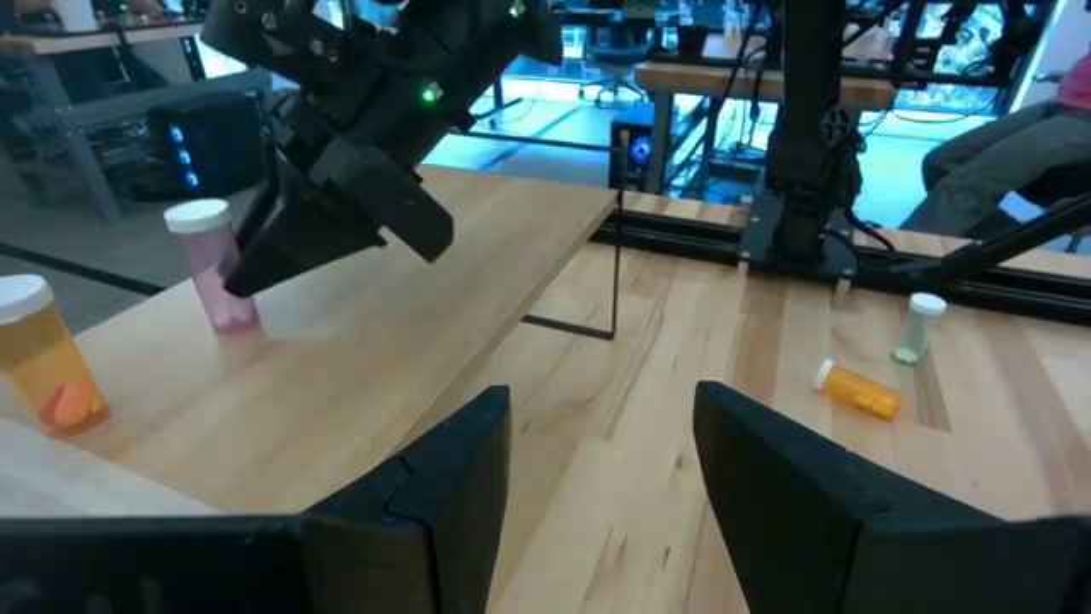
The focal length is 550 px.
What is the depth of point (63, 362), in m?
0.212
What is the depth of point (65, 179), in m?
3.062
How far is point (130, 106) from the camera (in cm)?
273.9
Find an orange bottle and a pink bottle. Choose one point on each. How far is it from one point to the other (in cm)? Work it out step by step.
Orange bottle: at (842, 384), depth: about 45.1 cm
Pink bottle: at (198, 220), depth: about 25.0 cm
Difference across the image: about 41.3 cm
Depth difference = 45.1 - 25.0 = 20.1 cm
Total distance = sqrt(difference across the image^2 + depth difference^2) = sqrt(41.3^2 + 20.1^2) = 45.9 cm
